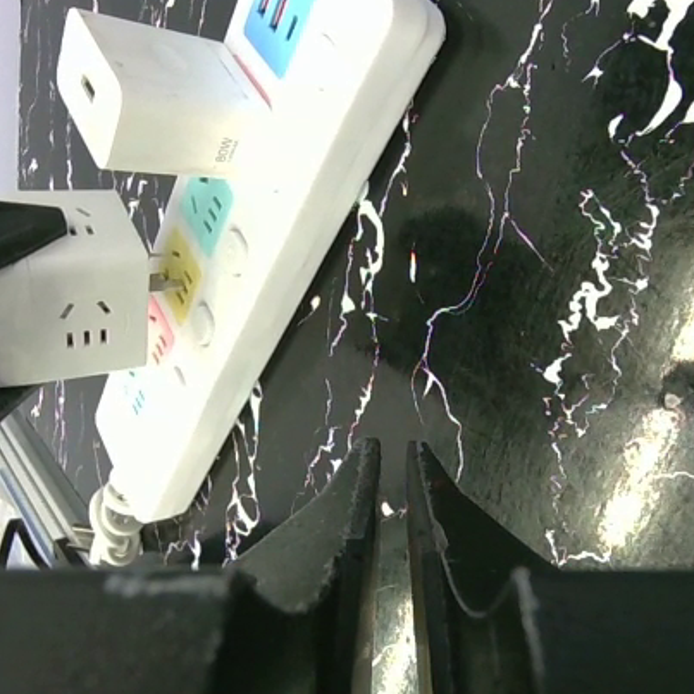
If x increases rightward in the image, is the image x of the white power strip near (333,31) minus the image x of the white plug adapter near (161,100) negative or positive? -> positive
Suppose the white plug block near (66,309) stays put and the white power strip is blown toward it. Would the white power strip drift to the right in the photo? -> no
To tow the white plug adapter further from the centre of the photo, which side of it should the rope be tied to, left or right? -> left
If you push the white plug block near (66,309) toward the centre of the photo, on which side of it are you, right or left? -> left
